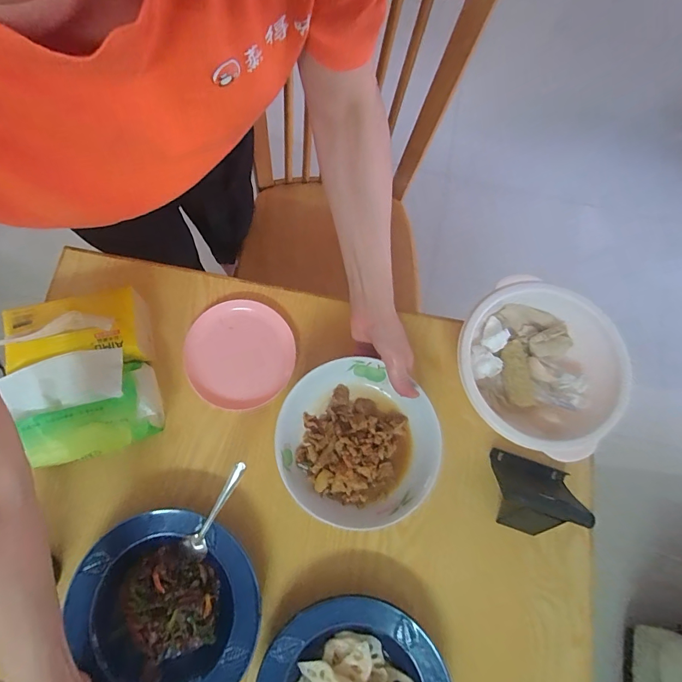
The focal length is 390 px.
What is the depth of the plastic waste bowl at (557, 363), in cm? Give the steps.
Opposite edges: (473, 310), (616, 424)
True size across the line of sight ≈ 22.9 cm
Size in the image = √((616 − 473)² + (424 − 310)²) = 183 px
Distance = focal length × true size ÷ size in the image = 390 × 22.9 ÷ 183 = 48.8 cm
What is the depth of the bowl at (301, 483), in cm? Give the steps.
Opposite edges: (358, 356), (358, 531)
True size across the line of sight ≈ 19.7 cm
Size in the image = 531 − 356 = 175 px
Distance = focal length × true size ÷ size in the image = 390 × 19.7 ÷ 175 = 43.9 cm
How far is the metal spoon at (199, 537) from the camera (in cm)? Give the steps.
Opposite edges: (246, 467), (186, 552)
True size across the line of sight ≈ 12.0 cm
Size in the image = √((246 − 186)² + (552 − 467)²) = 104 px
Distance = focal length × true size ÷ size in the image = 390 × 12.0 ÷ 104 = 45.0 cm
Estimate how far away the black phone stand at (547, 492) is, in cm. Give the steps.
Opposite edges: (491, 450), (593, 526)
True size across the line of sight ≈ 15.6 cm
Size in the image = √((593 − 491)² + (526 − 450)²) = 127 px
Distance = focal length × true size ÷ size in the image = 390 × 15.6 ÷ 127 = 47.9 cm
